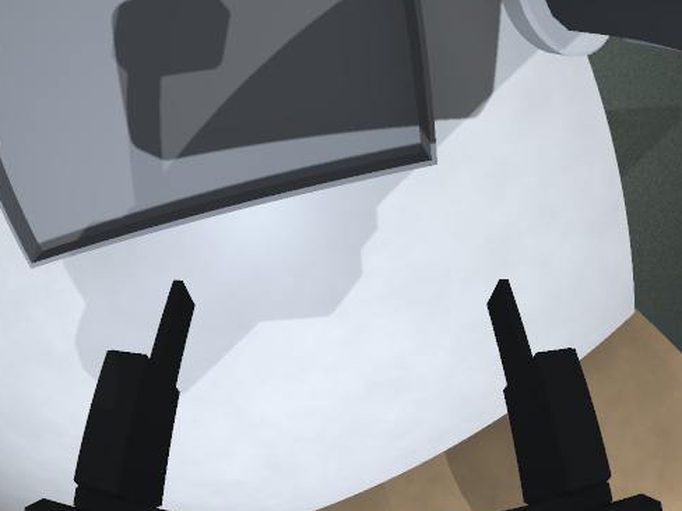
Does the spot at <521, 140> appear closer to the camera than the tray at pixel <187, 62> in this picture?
No.
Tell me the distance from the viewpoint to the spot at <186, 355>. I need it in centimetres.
26.1 centimetres.
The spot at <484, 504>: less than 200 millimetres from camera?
No.
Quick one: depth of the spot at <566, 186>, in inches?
9.6 inches.
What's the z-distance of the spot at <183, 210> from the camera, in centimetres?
19.6 centimetres.
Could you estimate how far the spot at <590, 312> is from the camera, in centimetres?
33.6 centimetres.
